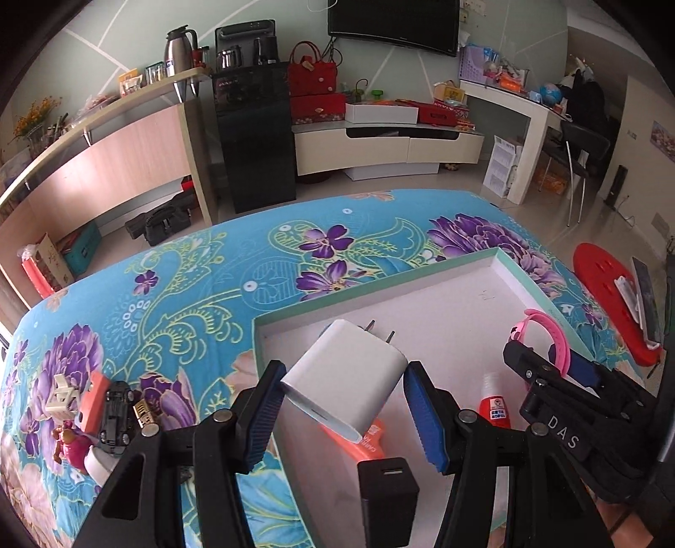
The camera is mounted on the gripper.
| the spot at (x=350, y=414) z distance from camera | 9 centimetres. |
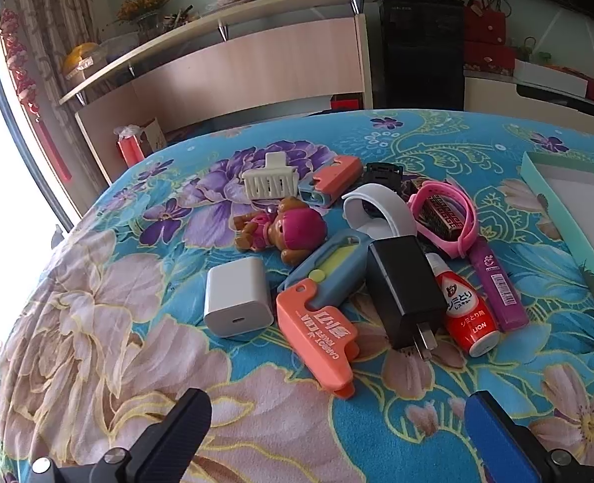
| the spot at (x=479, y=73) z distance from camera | 110 centimetres. |
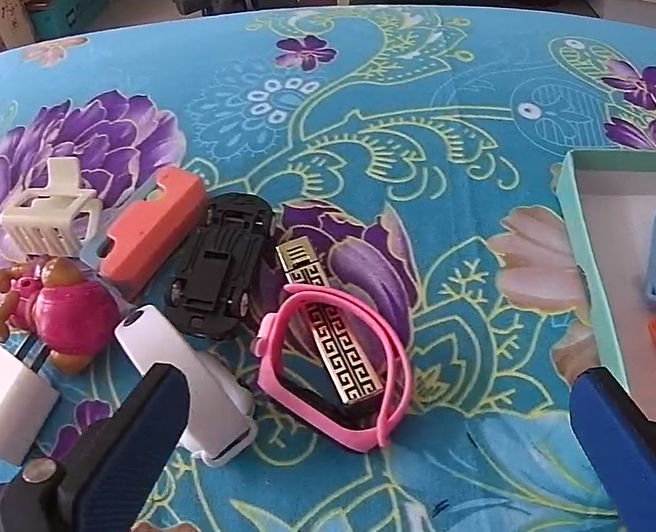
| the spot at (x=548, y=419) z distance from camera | 17 centimetres. |
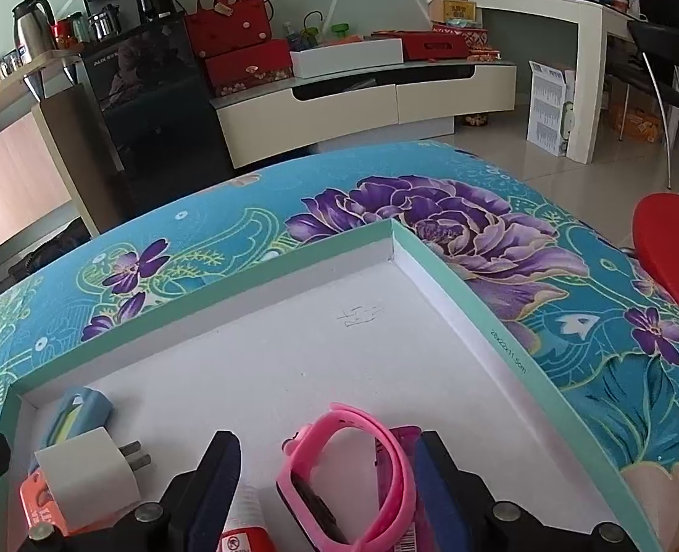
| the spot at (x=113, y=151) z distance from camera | 126 centimetres. |
